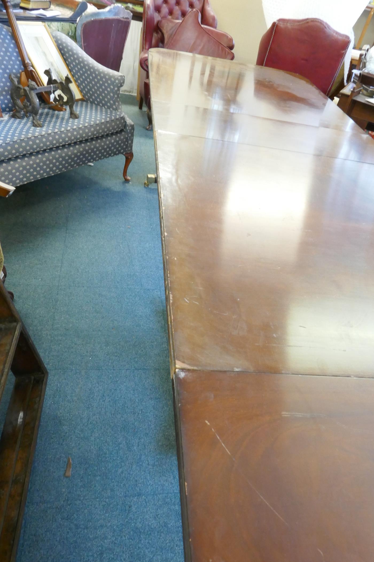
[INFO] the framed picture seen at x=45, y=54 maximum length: 0.55 m
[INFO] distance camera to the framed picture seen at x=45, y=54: 2.69 m
